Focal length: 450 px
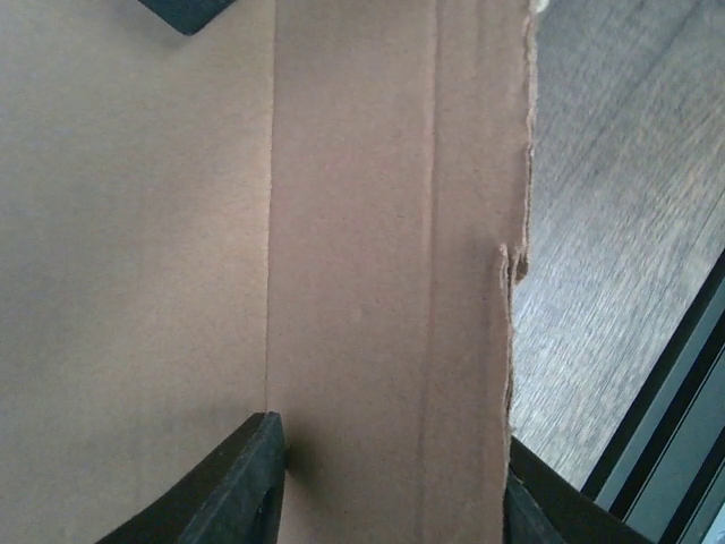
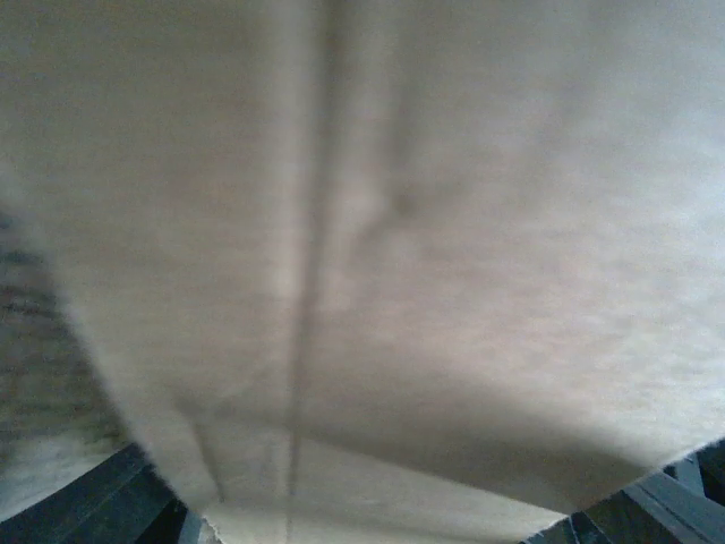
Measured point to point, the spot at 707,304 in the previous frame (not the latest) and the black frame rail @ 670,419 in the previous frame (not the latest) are 5.9 cm apart.
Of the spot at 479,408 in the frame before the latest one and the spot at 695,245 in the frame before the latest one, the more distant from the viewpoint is the spot at 695,245 in the frame before the latest one.
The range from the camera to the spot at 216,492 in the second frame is 7.5 cm.
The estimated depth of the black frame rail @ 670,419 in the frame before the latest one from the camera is 21.0 cm.
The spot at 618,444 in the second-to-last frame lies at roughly 20.8 cm from the camera.
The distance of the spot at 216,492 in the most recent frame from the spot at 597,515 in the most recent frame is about 6.1 cm.
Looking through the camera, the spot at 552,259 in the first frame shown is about 20.5 cm away.
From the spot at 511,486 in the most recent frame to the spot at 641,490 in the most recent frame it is 1.7 cm.
